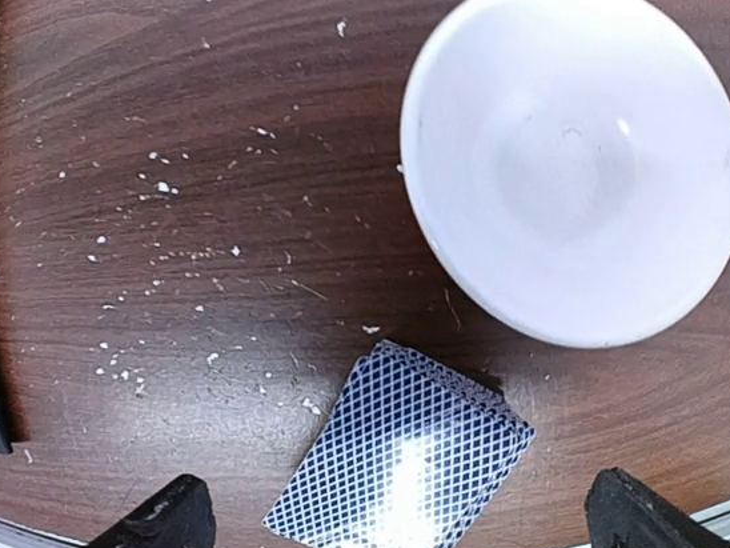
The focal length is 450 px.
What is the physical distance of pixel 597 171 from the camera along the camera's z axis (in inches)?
6.17

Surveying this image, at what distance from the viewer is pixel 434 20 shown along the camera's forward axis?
169mm

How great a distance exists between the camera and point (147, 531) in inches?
2.73

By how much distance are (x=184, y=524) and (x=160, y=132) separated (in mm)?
158

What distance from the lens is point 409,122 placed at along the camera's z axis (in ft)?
0.383

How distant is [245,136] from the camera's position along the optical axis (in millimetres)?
177

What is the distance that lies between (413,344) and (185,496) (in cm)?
11.0

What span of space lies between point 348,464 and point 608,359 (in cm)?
11.6

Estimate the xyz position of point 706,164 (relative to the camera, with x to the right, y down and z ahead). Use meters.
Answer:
(0.114, -0.036, 0.118)

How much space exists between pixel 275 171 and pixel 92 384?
134 millimetres

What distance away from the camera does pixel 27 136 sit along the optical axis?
0.184m

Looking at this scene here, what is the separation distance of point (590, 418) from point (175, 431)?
0.605ft

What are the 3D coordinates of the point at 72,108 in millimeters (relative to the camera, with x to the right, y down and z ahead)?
(-145, -79, 181)

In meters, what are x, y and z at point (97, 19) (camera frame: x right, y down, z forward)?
(-0.139, -0.128, 0.178)

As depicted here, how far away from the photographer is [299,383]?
0.180 metres

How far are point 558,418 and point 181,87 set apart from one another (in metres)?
0.218

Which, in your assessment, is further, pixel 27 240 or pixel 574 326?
pixel 27 240

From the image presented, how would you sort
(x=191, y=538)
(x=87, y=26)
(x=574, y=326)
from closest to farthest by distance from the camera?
(x=191, y=538), (x=574, y=326), (x=87, y=26)

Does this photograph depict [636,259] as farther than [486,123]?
No

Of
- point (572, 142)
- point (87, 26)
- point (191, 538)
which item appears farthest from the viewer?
point (87, 26)

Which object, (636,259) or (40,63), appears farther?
(40,63)

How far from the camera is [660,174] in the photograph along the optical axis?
13.4 cm

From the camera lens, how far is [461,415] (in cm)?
15.0
